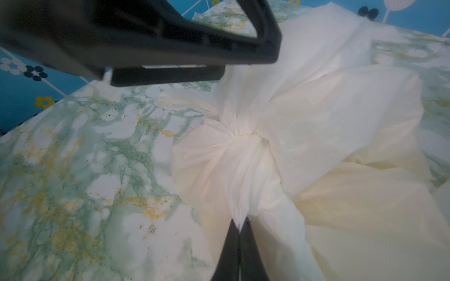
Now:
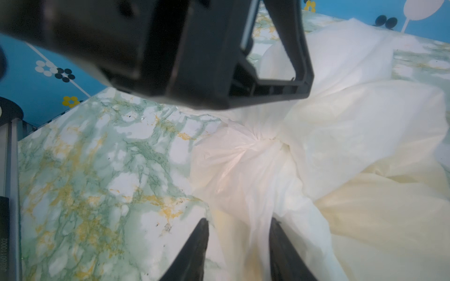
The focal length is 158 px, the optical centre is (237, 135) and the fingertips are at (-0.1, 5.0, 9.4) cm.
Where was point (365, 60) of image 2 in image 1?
[344, 46]
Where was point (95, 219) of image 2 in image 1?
[73, 226]
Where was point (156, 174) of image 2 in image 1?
[138, 174]
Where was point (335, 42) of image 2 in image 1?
[314, 27]
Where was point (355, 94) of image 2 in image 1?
[333, 81]
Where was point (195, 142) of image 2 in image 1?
[179, 139]
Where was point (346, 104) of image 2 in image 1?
[324, 92]
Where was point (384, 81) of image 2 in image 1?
[362, 67]
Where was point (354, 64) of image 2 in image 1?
[333, 50]
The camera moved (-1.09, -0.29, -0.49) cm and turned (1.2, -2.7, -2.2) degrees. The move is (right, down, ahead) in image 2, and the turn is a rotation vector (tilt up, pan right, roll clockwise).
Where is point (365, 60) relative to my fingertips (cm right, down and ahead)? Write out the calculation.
Same point in image 1: (344, 46)
Lens distortion: small
With the camera's turn undone = (344, 46) rotated by (-1.2, 2.7, 2.2) degrees = (357, 52)
Parallax in x = 357 - 365 = -8 px, too small to triangulate
Depth by eye ≈ 12.1 cm
Right of the camera ≈ 9.8 cm
Down from the camera ≈ -5.5 cm
Offset = (right, down, depth) - fingertips = (9.8, -5.5, 12.1) - (-0.1, 5.0, 9.4) = (9.9, -10.5, 2.7) cm
Between the fingers? no
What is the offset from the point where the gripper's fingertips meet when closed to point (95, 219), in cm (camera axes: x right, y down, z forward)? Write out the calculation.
Same point in image 1: (73, 226)
Lens distortion: small
With the camera's turn undone = (73, 226) rotated by (-1.2, 2.7, 2.2) degrees = (83, 220)
Parallax in x = 83 - 95 = -12 px
Pixels from centre = 83 - 237 = -154 px
Depth = (focal length · move right - pixels from centre · move ahead) / parallax = (158 · (-1.09) - (-154) · (-0.49)) / (-12) = (-172.22 - 75.46) / (-12) = -247.68 / (-12) = 20.6 cm
Right of the camera ≈ -18.7 cm
Down from the camera ≈ 10.3 cm
Offset = (right, down, depth) - fingertips = (-18.7, 10.3, 20.6) - (-0.1, 5.0, 9.4) = (-18.6, 5.3, 11.2) cm
Between the fingers? no
